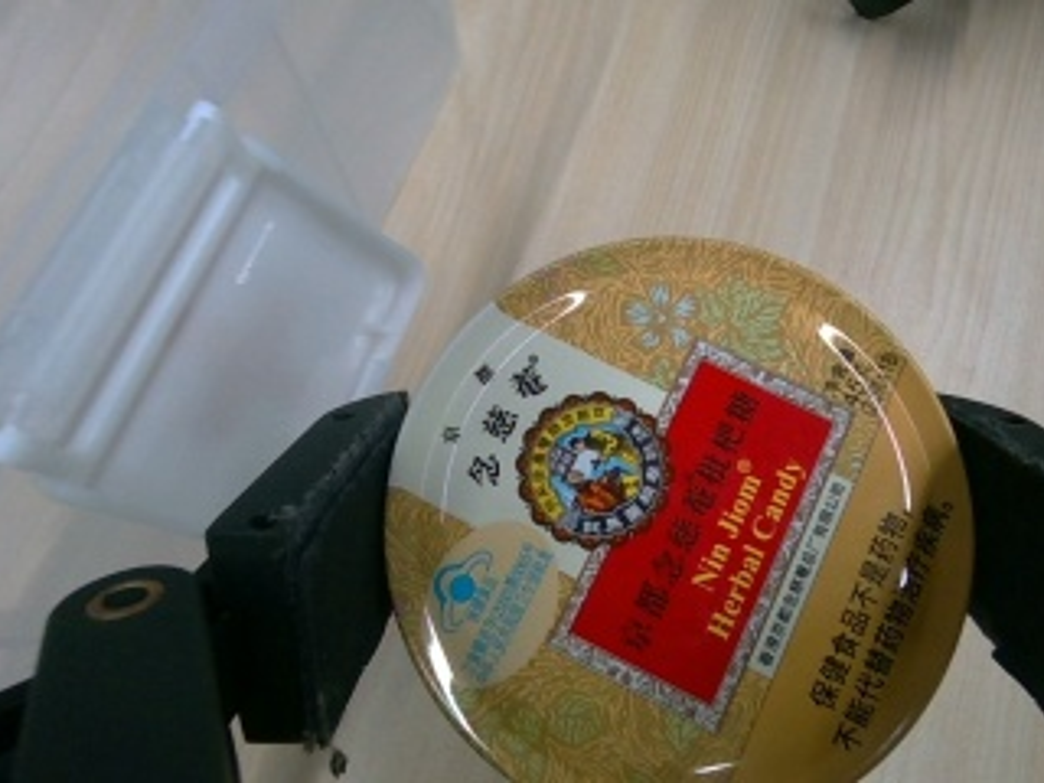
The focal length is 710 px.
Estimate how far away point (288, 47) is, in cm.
23.9
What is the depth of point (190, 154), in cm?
11.2
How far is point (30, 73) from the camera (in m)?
0.230
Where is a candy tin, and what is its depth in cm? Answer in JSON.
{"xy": [683, 520], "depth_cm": 7.9}
